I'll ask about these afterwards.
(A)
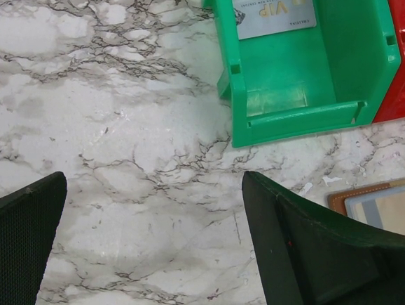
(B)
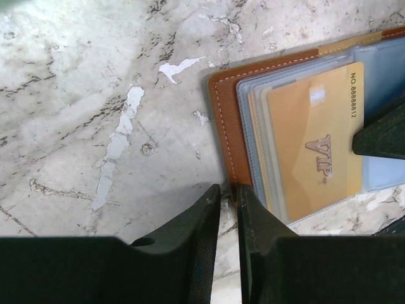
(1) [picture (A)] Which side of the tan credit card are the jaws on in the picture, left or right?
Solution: left
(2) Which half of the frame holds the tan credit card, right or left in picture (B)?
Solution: right
